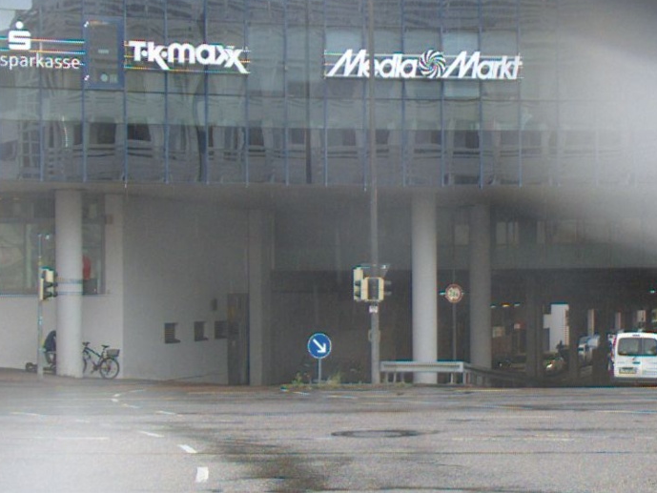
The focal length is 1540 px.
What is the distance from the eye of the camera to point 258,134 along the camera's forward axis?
39.2 meters

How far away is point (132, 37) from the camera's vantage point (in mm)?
47577

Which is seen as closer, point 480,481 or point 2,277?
point 480,481

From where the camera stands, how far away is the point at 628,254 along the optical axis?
56.3 metres

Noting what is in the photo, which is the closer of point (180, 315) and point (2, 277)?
point (2, 277)

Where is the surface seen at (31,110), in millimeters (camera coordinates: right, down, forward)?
(-8399, -3690, 44233)

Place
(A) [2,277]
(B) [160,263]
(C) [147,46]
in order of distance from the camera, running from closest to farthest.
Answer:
(C) [147,46]
(A) [2,277]
(B) [160,263]

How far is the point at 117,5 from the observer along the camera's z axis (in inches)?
1768

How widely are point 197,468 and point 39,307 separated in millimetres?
34766

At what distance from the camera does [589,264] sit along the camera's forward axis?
2235 inches

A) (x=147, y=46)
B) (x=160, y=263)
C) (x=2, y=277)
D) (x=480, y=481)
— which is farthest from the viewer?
(x=160, y=263)

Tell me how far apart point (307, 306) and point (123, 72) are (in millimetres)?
23306

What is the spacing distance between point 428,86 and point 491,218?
11.5 metres

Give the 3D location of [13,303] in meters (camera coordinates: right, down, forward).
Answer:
(-9.89, 1.72, 48.94)

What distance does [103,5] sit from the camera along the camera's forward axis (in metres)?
44.9

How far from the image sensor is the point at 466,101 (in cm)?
4723

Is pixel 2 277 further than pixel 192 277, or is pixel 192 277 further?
pixel 192 277

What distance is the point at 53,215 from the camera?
164 ft

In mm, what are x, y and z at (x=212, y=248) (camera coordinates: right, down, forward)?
(-4238, 62, 56673)

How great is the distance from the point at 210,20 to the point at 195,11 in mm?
533

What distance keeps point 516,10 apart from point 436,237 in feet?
24.8

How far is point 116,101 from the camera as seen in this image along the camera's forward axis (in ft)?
147

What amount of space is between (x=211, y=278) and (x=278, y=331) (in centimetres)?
731
